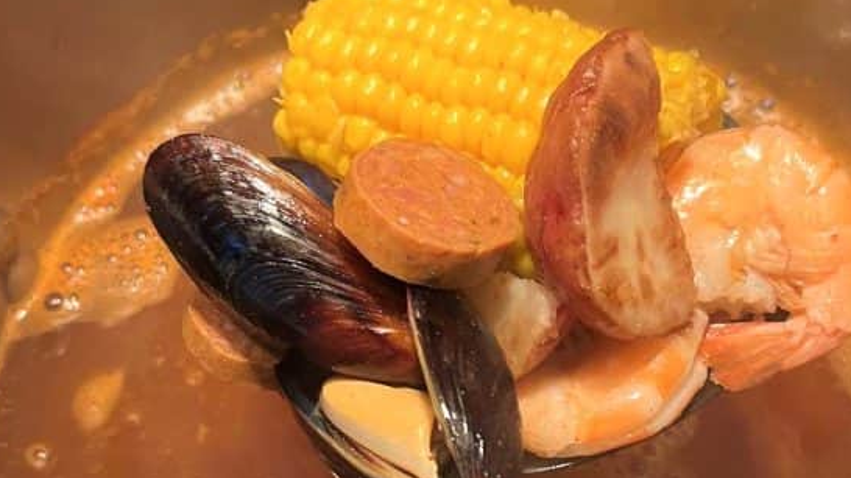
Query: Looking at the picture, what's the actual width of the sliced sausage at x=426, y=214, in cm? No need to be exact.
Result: 3 centimeters
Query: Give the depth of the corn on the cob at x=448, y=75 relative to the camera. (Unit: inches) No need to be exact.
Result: 14 inches
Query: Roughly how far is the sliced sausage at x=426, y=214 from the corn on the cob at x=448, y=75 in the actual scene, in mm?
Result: 63 millimeters
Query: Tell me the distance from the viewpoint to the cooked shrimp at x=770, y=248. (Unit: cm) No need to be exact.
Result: 34 centimeters
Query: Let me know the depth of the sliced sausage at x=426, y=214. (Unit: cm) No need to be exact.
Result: 31 centimeters
